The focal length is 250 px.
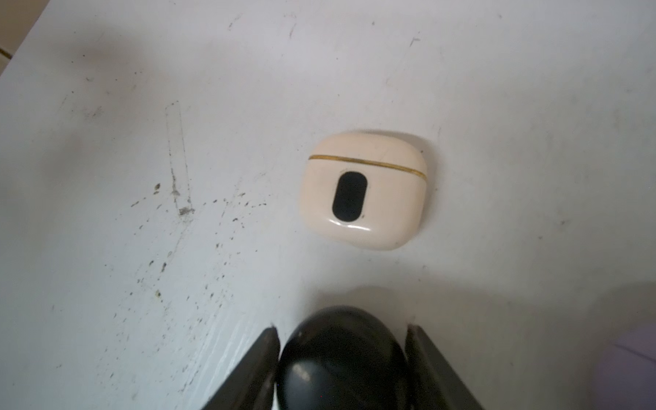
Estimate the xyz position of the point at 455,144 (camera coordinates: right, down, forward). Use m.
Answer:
(0.059, -0.026, 0.109)

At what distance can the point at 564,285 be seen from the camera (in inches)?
3.34

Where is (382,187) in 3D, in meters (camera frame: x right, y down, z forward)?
(0.021, -0.007, 0.093)

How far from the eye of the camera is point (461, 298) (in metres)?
0.095

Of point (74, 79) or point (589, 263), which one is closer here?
point (589, 263)

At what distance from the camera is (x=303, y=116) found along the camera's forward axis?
13.9 centimetres

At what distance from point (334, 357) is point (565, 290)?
86 millimetres

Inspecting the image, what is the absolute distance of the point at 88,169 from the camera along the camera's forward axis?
0.636ft

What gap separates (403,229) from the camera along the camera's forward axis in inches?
3.63

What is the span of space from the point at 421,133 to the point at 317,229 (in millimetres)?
65

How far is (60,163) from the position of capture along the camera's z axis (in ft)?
0.683

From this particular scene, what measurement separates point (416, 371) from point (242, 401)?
0.055 meters

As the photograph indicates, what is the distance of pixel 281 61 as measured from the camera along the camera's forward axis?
0.508ft

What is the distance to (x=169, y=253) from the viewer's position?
0.148m

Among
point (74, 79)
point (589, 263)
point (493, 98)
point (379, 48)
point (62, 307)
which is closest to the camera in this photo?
point (589, 263)

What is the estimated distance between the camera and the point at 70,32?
0.263m

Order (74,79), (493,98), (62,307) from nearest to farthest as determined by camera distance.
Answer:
(493,98) < (62,307) < (74,79)

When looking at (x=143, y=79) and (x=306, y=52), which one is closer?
(x=306, y=52)

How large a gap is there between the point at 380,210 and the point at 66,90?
12.11 inches

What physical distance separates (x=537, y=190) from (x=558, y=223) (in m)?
0.014

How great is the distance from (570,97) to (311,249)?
0.129 m

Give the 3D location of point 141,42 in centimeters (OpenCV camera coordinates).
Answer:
(-15.6, -12.8, 21.5)

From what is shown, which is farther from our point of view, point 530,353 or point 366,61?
point 366,61
